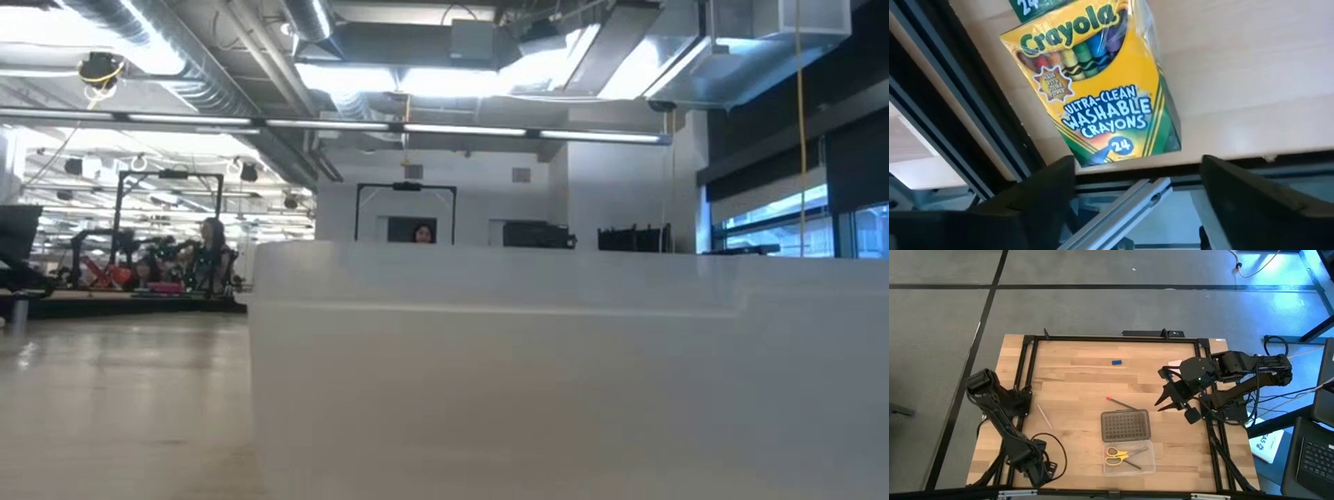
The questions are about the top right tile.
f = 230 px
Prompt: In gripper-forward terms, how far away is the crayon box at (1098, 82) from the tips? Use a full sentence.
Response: Along the gripper's pointing direction, the crayon box at (1098, 82) lies ahead of the fingertips by 2.8 cm.

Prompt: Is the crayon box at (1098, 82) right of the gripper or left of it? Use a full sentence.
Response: The lateral correction needed for the crayon box at (1098, 82) is to the left.

